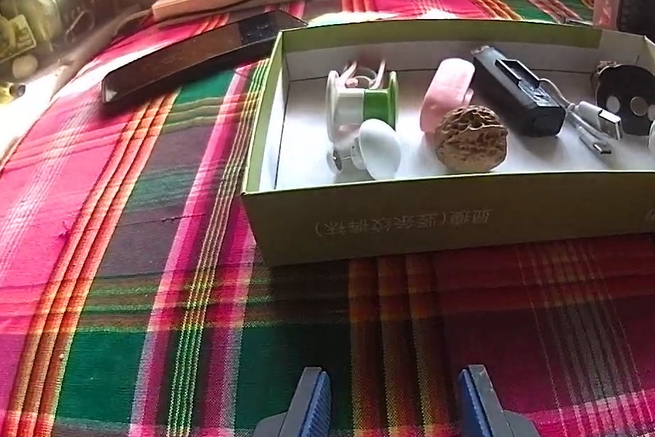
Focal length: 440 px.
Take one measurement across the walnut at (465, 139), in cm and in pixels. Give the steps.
Physical size ≈ 3.0 cm
Endpoints: (434, 139), (506, 139)
Size in the image = 506 − 434 = 72 px
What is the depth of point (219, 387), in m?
0.128
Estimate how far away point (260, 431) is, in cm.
9.1
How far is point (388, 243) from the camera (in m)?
0.151
